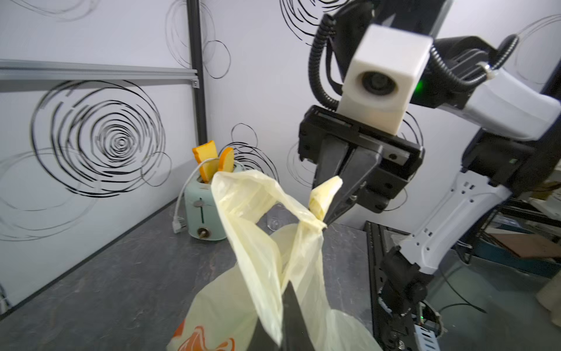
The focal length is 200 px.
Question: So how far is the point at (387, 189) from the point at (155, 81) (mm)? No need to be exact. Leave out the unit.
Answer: 728

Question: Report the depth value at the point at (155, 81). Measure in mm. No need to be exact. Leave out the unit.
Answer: 623

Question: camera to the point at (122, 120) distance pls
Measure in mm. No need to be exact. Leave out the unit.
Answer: 564

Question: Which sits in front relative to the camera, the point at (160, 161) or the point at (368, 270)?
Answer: point at (368, 270)

